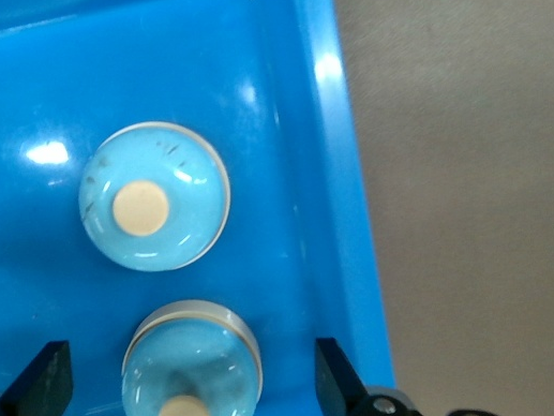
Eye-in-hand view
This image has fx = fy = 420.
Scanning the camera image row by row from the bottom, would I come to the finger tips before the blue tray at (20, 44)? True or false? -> true
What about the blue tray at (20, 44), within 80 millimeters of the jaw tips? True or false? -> false
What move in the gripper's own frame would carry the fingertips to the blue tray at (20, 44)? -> left by 78 millimeters, up by 124 millimeters, forward by 36 millimeters
